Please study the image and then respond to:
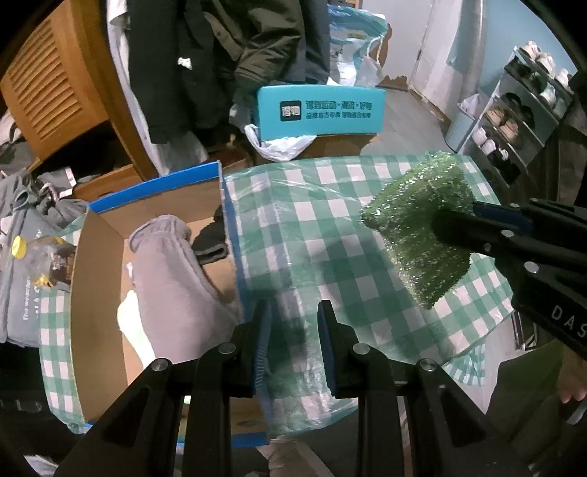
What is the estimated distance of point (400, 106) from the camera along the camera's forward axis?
1.243 m

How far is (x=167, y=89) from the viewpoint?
1.192 feet

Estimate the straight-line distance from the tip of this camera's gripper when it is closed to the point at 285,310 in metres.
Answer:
0.158

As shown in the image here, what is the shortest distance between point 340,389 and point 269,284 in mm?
236

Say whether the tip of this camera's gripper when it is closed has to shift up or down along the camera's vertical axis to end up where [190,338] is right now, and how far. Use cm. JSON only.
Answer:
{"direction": "down", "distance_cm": 5.7}

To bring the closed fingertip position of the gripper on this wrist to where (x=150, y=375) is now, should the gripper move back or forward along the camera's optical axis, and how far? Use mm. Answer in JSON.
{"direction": "back", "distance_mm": 75}

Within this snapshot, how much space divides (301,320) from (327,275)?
2.95 inches

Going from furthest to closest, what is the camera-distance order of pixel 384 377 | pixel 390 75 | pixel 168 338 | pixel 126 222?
pixel 390 75 > pixel 126 222 > pixel 168 338 > pixel 384 377

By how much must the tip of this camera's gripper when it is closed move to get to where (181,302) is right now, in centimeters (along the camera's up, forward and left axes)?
(-2.4, 8.0, 11.7)

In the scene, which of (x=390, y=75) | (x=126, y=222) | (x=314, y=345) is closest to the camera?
(x=314, y=345)

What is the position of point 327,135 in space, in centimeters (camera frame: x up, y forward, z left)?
(29.0, 52.8, -9.2)

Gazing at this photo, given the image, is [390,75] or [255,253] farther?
[390,75]

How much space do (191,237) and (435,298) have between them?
0.330 metres

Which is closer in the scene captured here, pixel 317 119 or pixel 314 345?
pixel 314 345

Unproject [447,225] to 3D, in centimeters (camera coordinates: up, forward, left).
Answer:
(1.2, 10.5, -8.8)

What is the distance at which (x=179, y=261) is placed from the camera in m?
0.247

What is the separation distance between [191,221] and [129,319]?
18.3cm

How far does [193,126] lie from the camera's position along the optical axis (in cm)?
48.8

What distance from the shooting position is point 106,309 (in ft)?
0.769

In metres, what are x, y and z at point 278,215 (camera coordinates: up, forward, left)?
(0.048, 0.337, 0.021)

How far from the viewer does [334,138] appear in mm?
555

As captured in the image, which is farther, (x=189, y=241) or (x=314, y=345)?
(x=189, y=241)

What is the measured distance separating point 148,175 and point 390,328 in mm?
884

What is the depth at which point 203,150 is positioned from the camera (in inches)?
29.47

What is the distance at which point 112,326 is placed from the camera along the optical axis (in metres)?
0.237

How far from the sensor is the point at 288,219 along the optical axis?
1.108 ft

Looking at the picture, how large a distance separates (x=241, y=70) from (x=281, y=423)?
2.124 feet
